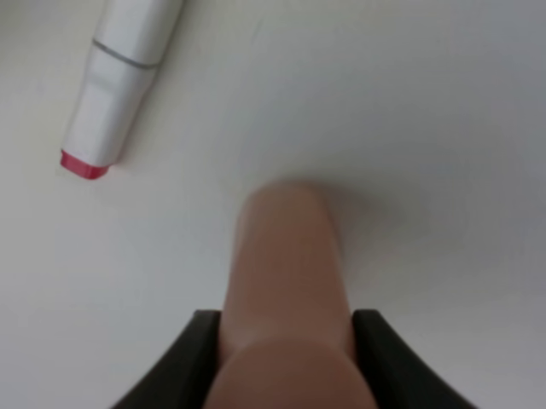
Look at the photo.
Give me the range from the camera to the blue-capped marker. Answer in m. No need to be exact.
not in view
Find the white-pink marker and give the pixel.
(120, 85)
